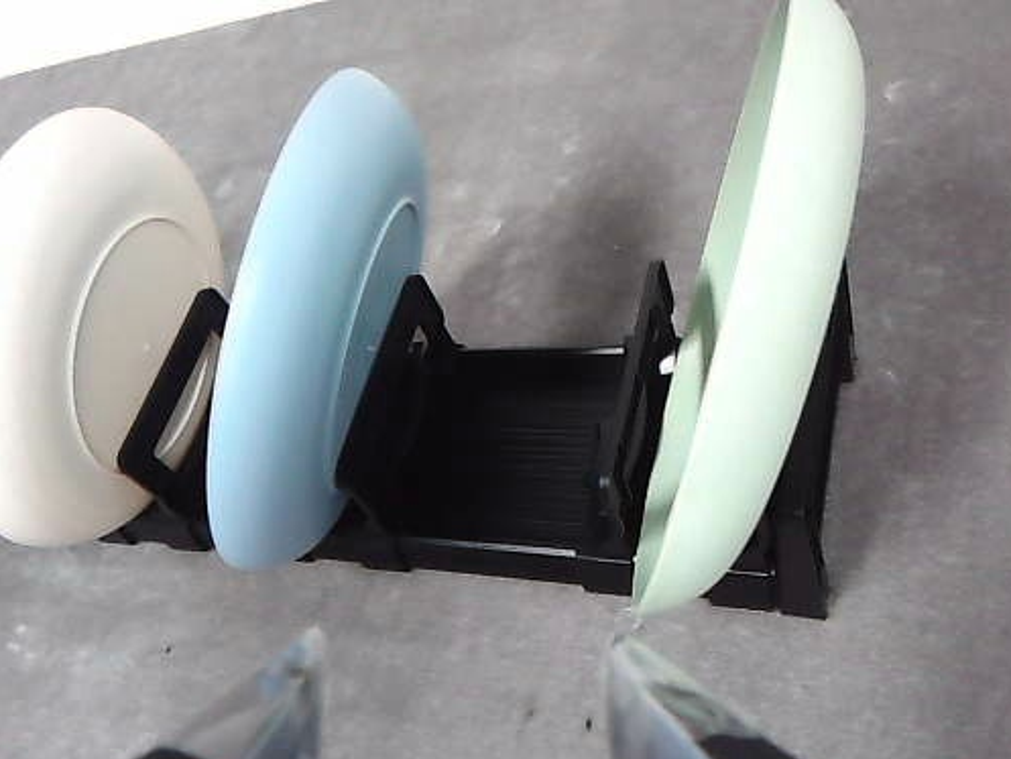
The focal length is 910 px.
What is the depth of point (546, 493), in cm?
40.6
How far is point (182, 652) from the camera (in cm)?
44.6
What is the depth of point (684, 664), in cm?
34.9
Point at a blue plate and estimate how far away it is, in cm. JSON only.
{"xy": [336, 239], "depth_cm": 28.8}
